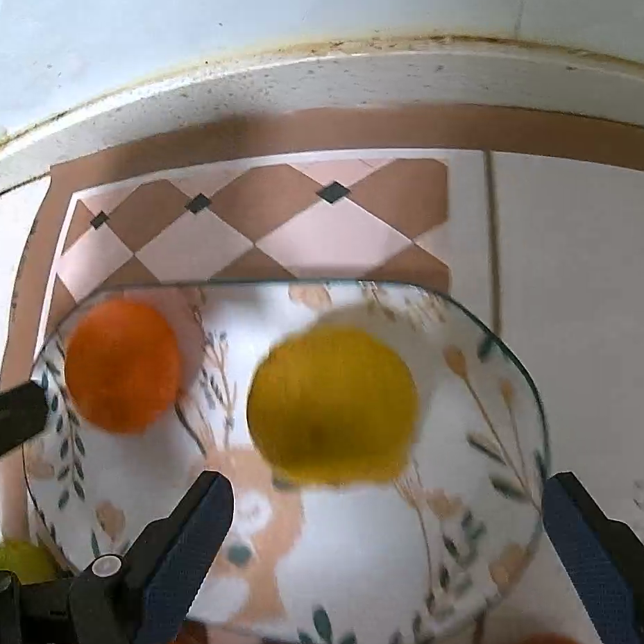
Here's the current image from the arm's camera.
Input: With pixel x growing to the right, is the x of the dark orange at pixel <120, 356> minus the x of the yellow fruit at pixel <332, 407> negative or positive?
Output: negative
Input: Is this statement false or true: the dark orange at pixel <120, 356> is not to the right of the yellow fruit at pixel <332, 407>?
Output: true
